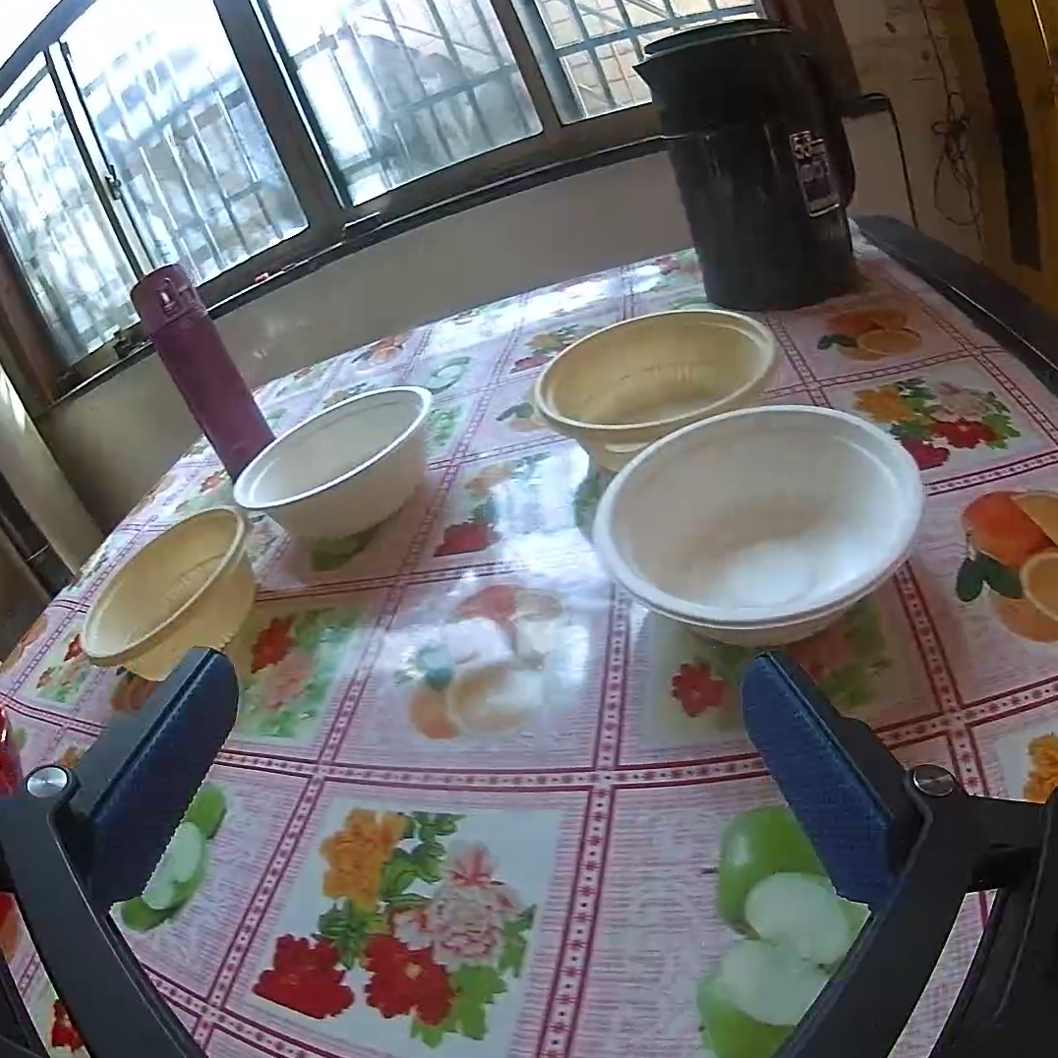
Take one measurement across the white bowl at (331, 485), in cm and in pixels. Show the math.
True size ≈ 11.1 cm
Edges: (262, 511), (425, 429)
Size in the image = √((425 - 262)² + (511 - 429)²) = 182 px
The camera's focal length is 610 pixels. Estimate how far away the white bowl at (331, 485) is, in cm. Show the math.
Depth = focal length × true size / size in the image = 610 × 11.1 / 182 = 37.2 cm
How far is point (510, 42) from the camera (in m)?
1.126
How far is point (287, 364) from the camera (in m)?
1.565
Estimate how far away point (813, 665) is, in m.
0.191
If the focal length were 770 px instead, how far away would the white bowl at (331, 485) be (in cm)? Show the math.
Depth = focal length × true size / size in the image = 770 × 11.1 / 182 = 47.0 cm
